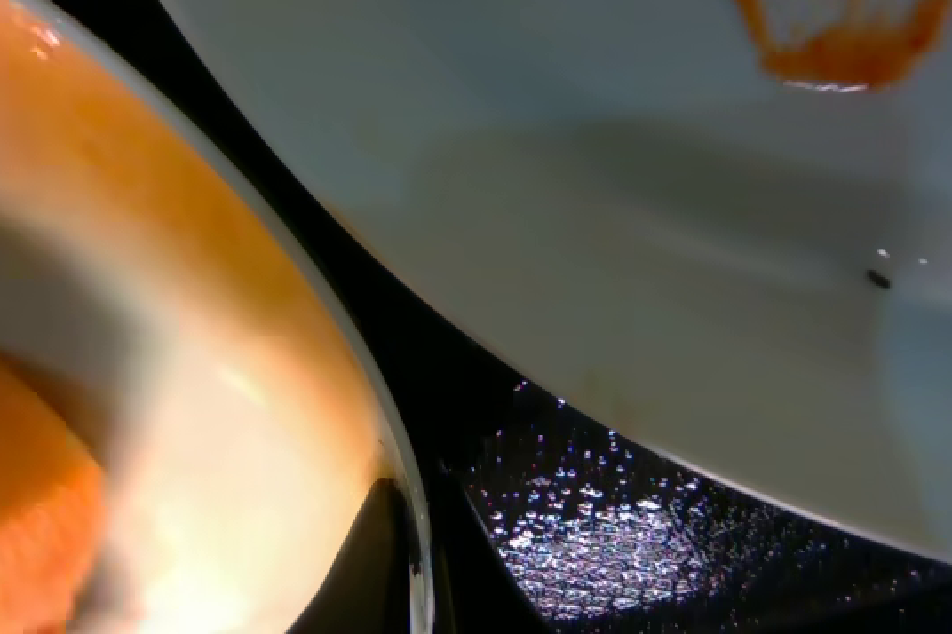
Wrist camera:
- Left/right offset of the glossy black tray at (602, 517) with respect to the end effector in meters? Leave out the unit. Count right as positive.
= +0.035
